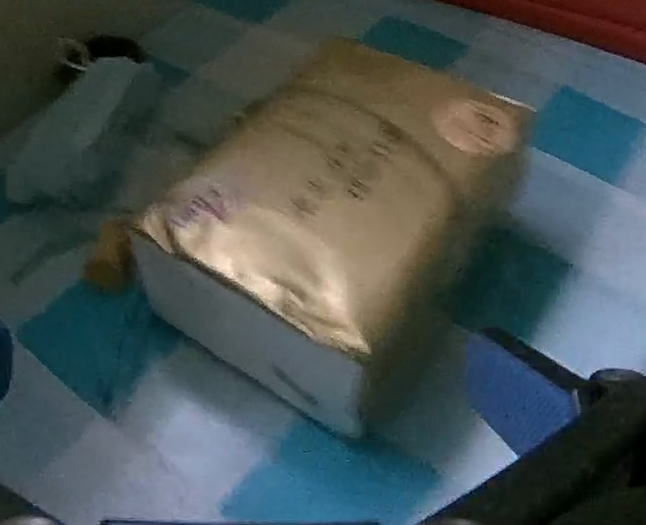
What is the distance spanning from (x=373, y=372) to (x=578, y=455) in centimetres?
13.1

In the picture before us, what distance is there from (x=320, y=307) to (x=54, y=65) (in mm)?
236

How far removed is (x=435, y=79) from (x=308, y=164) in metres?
0.067

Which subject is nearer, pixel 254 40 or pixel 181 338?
pixel 181 338

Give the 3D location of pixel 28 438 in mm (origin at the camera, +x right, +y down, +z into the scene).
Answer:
(-104, 67, 240)

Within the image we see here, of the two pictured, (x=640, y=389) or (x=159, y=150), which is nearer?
(x=640, y=389)

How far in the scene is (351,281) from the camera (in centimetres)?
21.4

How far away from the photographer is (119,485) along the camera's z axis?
0.760 feet

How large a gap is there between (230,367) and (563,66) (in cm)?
25.0

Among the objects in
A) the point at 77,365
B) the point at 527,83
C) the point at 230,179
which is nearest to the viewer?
the point at 230,179

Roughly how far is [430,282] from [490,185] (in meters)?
0.047

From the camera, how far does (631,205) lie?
12.36 inches

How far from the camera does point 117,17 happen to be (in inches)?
14.81

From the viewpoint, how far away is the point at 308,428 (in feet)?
0.815

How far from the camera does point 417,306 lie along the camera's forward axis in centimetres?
22.7

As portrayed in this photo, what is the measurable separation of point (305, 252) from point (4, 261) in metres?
0.149

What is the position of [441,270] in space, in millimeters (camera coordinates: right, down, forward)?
(39, 3, 235)

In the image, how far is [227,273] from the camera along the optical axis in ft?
0.715

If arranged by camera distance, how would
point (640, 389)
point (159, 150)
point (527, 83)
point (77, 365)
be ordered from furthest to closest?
point (527, 83)
point (159, 150)
point (77, 365)
point (640, 389)

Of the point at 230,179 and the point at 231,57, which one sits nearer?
the point at 230,179

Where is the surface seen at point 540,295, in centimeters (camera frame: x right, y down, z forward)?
(8.8, 1.5, 28.4)

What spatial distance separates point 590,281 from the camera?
28.8cm

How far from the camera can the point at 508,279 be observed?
28.9 centimetres
